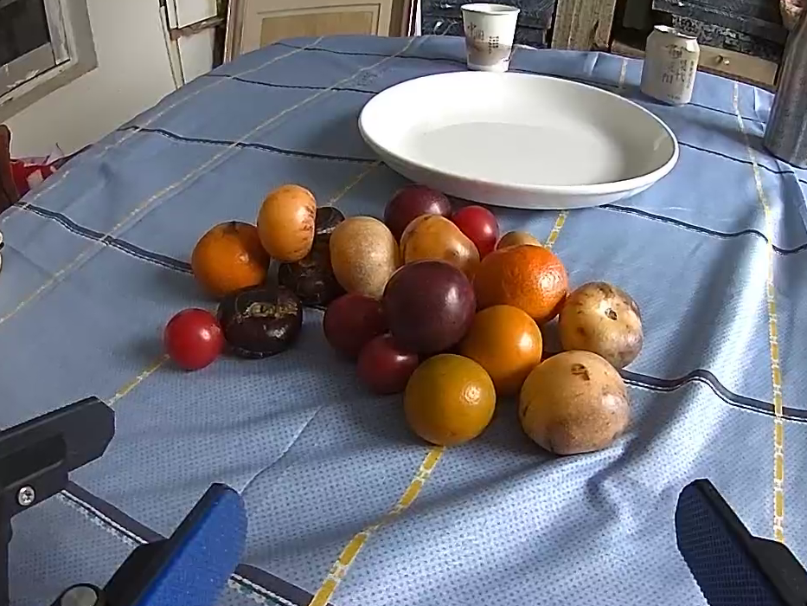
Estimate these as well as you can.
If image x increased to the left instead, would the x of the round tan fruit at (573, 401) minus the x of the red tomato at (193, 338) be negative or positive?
negative
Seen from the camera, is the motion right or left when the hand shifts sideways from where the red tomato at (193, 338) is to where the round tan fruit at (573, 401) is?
right
